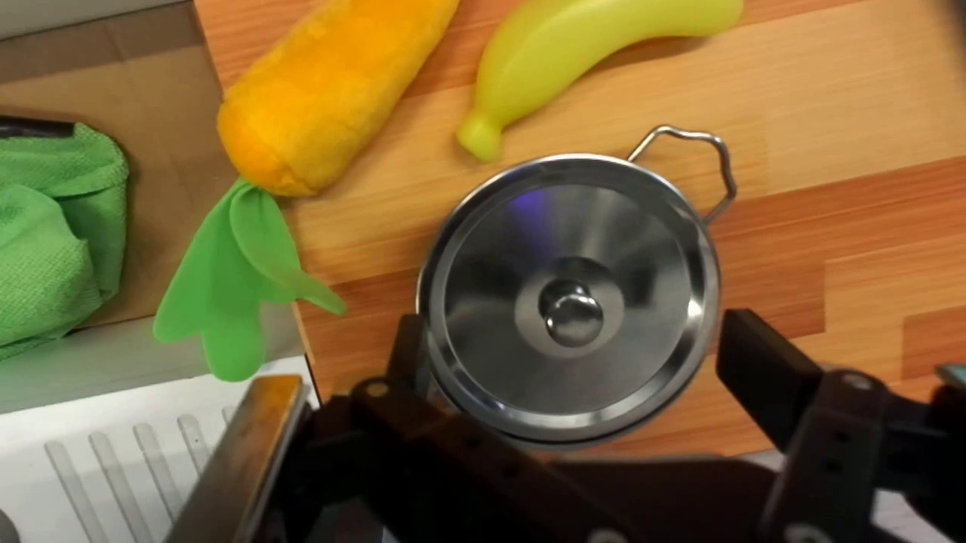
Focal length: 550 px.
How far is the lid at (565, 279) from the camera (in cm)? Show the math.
Physical size: about 9.8 cm
Edge pixels: (537, 160), (603, 438)
Size in pixels = sqrt((603 - 537)^2 + (438 - 160)^2) = 286 px
Depth = focal length * physical size / size in pixels = 550 * 9.8 / 286 = 18.8 cm
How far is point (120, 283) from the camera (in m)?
0.303
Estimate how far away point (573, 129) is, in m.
0.196
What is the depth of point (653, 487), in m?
0.086
